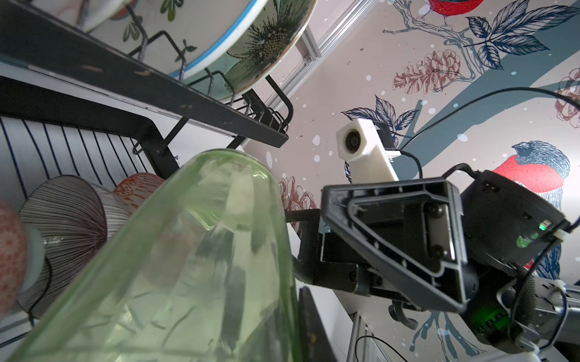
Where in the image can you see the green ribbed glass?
(187,268)

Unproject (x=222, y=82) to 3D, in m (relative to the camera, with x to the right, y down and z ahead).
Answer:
(-0.051, -0.070, 0.156)

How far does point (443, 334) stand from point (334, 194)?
2.500ft

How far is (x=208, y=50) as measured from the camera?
0.113 m

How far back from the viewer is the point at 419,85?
60.7 centimetres

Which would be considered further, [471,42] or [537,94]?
[471,42]

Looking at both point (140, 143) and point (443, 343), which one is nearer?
point (140, 143)

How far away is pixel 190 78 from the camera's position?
12.8 cm

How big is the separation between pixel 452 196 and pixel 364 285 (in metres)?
0.084

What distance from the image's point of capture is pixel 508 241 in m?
0.157

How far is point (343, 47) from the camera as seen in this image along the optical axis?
70.4 centimetres

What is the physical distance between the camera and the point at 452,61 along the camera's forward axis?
573 millimetres

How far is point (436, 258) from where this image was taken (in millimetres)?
107

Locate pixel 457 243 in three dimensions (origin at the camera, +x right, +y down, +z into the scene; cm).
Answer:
(8.6, 3.0, 10.7)

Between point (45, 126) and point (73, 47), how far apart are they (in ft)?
1.046

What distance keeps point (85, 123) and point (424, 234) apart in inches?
17.41

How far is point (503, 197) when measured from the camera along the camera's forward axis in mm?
159

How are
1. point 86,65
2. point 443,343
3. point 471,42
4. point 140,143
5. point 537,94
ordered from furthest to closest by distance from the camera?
1. point 443,343
2. point 471,42
3. point 537,94
4. point 140,143
5. point 86,65
